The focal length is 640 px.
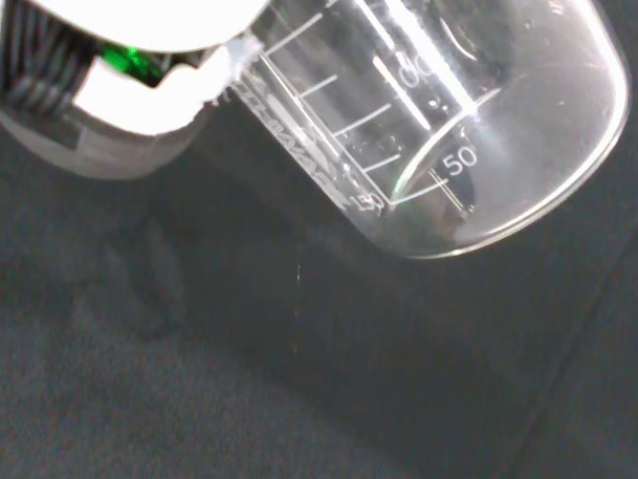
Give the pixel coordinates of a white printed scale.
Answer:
(461, 160)

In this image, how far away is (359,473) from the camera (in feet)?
0.965

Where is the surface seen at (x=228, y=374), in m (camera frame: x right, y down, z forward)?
(-0.037, 0.056, 0.266)

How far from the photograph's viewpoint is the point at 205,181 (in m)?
0.257

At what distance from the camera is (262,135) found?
0.872 ft

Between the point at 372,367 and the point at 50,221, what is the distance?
15.0cm

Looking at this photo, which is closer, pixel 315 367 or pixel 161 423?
pixel 161 423

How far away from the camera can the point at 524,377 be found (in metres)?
0.331

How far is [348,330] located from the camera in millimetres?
287

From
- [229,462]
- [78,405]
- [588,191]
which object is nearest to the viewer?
[78,405]

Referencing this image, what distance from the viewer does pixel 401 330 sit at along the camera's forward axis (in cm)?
29.9

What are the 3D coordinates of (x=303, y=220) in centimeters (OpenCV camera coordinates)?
(-0.7, -0.8, 27.6)

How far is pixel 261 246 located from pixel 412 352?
9.2 centimetres

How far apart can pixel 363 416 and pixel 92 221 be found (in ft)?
0.480

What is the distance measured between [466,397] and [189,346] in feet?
0.468

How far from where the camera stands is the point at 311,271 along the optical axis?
0.279 meters

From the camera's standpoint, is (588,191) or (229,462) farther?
(588,191)

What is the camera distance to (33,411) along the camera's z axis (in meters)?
0.236
